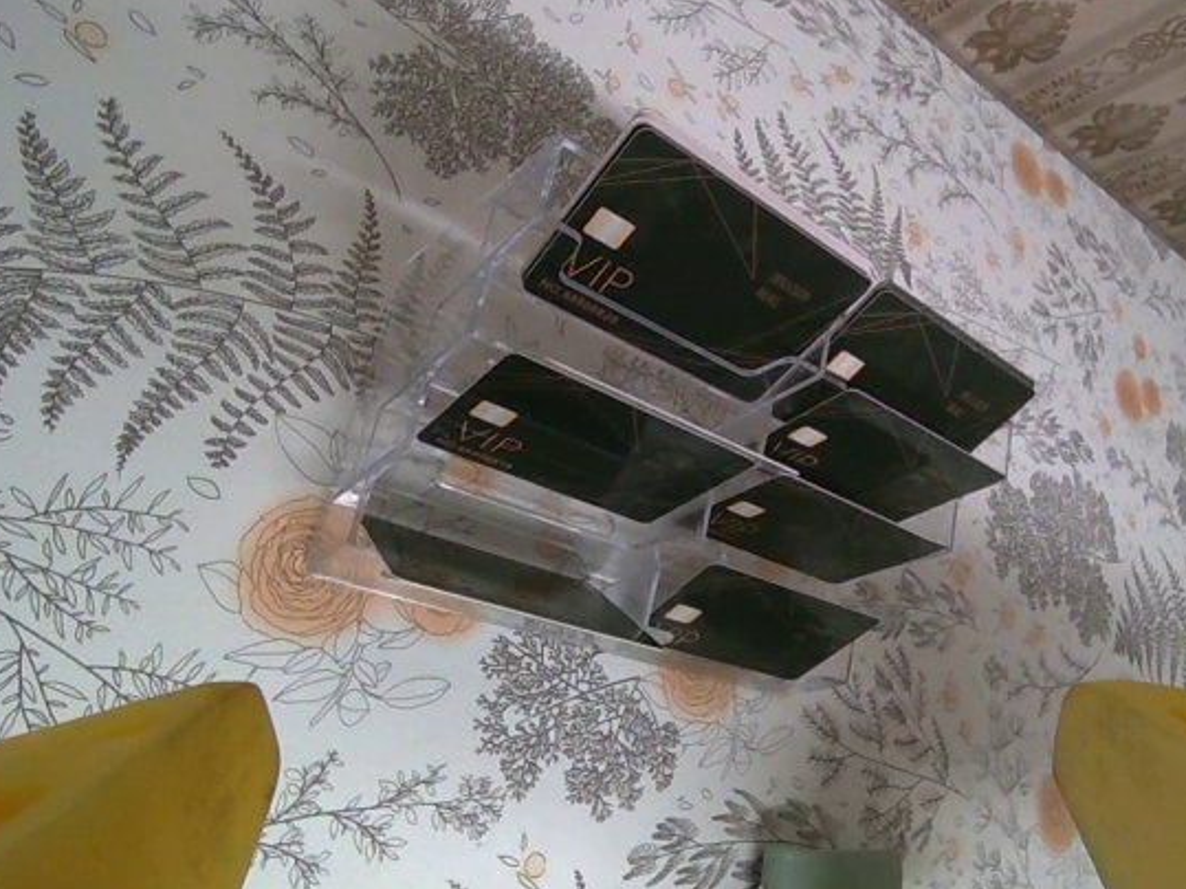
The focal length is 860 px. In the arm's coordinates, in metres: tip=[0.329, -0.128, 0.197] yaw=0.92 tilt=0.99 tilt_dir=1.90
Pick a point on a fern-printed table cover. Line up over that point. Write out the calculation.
Fern-printed table cover: pixel (256, 82)
Going straight down, the gripper lands at: (250, 696)
Error right in the image ≈ -0.025 m
Error up in the image ≈ 0.180 m
Image right, in the arm's axes = (cos(yaw), sin(yaw)) = (cos(0.92), sin(0.92)) = (0.606, 0.796)
Image up, in the arm's axes = (-sin(yaw), cos(yaw)) = (-0.796, 0.606)
Move = error right × image right + error up × image up = -0.025 × (0.606, 0.796) + 0.180 × (-0.796, 0.606) = (-0.158, 0.089) m
Target = tip + move = (0.329, -0.128) + (-0.158, 0.089) = (0.171, -0.039) m
Length of the move = √((-0.158)² + 0.089²) = 0.181 m
Already lined up (within 0.02 m)? 0.181 ≥ 0.02, so no
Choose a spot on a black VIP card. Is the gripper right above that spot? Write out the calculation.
Black VIP card: pixel (681, 247)
Going straight down, the gripper lands at: (250, 696)
Error right in the image ≈ 0.065 m
Error up in the image ≈ 0.112 m
Image right, in the arm's axes = (cos(yaw), sin(yaw)) = (cos(0.92), sin(0.92)) = (0.606, 0.796)
Image up, in the arm's axes = (-sin(yaw), cos(yaw)) = (-0.796, 0.606)
Move = error right × image right + error up × image up = 0.065 × (0.606, 0.796) + 0.112 × (-0.796, 0.606) = (-0.050, 0.120) m
Target = tip + move = (0.329, -0.128) + (-0.050, 0.120) = (0.279, -0.008) m
Length of the move = √((-0.050)² + 0.120²) = 0.130 m
Lined up (within 0.02 m)? 0.130 ≥ 0.02, so no
